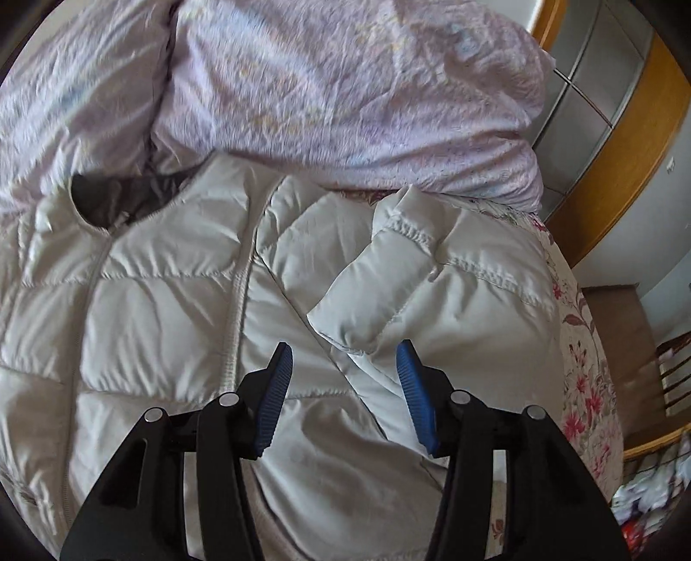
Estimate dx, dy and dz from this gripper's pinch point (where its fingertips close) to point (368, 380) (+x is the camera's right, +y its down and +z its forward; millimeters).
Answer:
(12, 20, 14)

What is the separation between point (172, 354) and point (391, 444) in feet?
0.46

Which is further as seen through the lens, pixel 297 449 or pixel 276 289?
pixel 276 289

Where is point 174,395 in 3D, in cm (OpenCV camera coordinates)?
(-10.0, 6.8, 12.2)

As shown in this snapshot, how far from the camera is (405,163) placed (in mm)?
274

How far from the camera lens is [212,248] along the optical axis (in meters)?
0.19

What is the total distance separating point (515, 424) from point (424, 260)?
0.10 m

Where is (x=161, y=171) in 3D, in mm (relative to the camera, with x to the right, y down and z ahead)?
(-217, -129, 241)

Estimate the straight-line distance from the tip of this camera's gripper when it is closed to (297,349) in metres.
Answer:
0.04

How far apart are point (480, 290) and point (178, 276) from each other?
204 millimetres

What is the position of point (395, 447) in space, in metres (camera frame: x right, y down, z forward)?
(0.027, 0.090, 0.122)

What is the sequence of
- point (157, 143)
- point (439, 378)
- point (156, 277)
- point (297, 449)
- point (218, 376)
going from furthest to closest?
point (157, 143), point (156, 277), point (218, 376), point (297, 449), point (439, 378)

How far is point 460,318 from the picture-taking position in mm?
134

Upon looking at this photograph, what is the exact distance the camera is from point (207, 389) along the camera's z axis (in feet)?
0.43

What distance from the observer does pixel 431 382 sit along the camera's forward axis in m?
0.09

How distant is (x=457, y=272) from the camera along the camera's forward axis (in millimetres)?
146

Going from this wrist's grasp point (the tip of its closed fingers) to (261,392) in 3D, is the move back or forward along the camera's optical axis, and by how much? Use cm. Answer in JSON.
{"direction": "back", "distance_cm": 5.0}

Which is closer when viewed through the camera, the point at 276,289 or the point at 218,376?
the point at 218,376

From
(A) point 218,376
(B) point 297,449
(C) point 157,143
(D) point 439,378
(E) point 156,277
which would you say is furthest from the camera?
(C) point 157,143

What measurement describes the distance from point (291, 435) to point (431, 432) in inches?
3.21

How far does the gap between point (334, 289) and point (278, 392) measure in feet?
0.23

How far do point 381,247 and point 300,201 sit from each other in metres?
0.10

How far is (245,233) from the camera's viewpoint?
201 millimetres

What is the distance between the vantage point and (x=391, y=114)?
0.24 meters

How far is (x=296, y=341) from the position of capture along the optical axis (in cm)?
15.7

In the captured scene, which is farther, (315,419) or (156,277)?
(156,277)

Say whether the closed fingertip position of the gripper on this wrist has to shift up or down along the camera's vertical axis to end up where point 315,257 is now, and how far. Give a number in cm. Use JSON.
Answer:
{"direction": "up", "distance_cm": 5.3}
